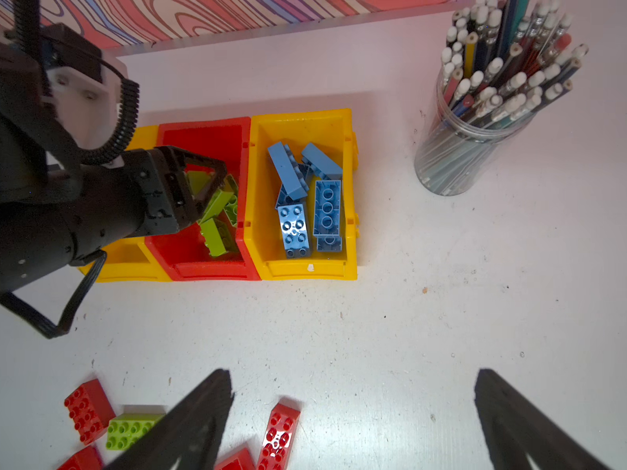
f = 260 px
Since the yellow bin seen at [324, 128] won't move, the studs-up red brick seen at [89, 407] must go to the right in the image to meet it.
Moving the lime green brick seen at [128, 426] over to the yellow bin seen at [324, 128] requires a horizontal shift in the frame to the right.
Vertical direction of the yellow bin seen at [324, 128] from the studs-up red brick seen at [89, 407] in the frame: up
Sliding the yellow bin seen at [324, 128] over to the lime green brick seen at [128, 426] would move it in the image in this vertical direction: down.
